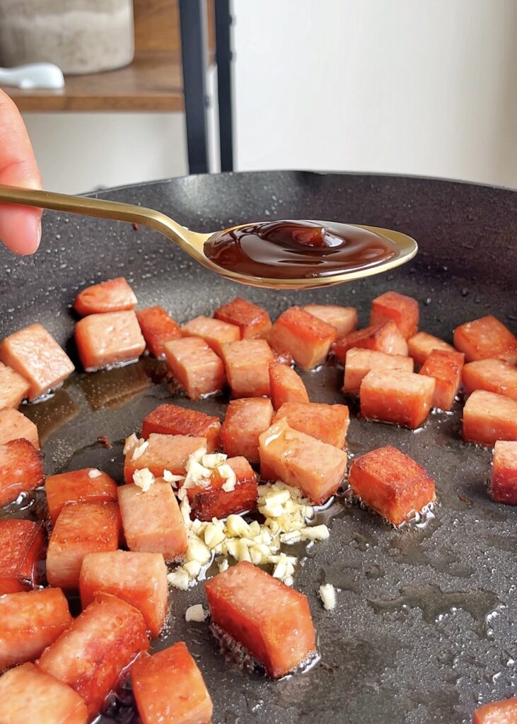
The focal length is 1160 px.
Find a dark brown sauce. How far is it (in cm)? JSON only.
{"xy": [298, 248], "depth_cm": 32.5}
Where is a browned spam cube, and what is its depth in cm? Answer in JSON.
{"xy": [96, 650], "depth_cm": 26.4}
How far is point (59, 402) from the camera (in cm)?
35.8
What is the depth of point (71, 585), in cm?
29.1
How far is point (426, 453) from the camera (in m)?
0.33
